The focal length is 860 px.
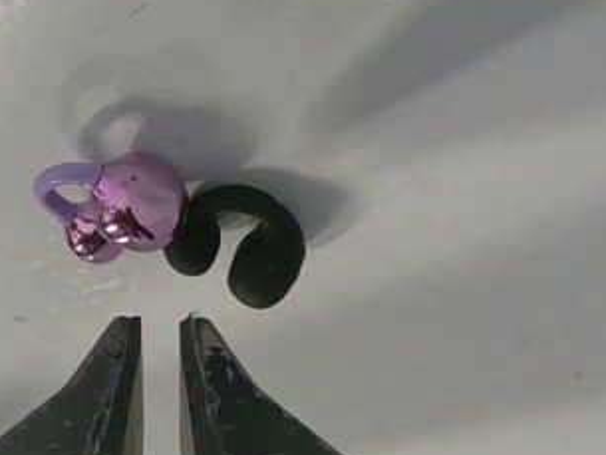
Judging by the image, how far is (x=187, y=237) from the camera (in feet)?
0.521

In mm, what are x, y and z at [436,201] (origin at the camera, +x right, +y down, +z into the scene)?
(23, -5, 161)

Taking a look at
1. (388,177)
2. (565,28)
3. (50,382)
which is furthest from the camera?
(50,382)

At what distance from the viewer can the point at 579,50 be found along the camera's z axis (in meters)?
0.134

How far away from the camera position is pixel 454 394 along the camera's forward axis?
0.688 feet

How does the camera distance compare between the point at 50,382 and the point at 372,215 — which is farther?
the point at 50,382

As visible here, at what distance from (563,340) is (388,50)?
0.274 feet

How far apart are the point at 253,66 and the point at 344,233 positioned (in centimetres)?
4.3

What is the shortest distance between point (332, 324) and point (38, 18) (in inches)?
3.71

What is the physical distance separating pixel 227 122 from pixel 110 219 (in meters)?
0.027

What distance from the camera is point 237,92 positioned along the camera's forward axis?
5.70 inches

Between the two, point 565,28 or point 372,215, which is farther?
point 372,215

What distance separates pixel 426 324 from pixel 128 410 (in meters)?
0.102

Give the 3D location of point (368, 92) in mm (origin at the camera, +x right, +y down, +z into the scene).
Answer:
(10, -22, 143)

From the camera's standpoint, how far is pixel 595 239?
0.164 metres

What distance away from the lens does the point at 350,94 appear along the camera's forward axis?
0.143 metres

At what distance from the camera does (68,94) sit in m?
0.148

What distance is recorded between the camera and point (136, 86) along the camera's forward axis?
145 millimetres

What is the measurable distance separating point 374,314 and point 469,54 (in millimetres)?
71

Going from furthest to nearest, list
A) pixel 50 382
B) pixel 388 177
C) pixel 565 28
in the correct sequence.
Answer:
1. pixel 50 382
2. pixel 388 177
3. pixel 565 28

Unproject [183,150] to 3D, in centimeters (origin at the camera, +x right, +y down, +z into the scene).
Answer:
(-2.2, -1.4, 15.6)

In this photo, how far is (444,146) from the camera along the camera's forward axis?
0.150 meters

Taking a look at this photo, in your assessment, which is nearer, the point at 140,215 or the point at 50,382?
the point at 140,215
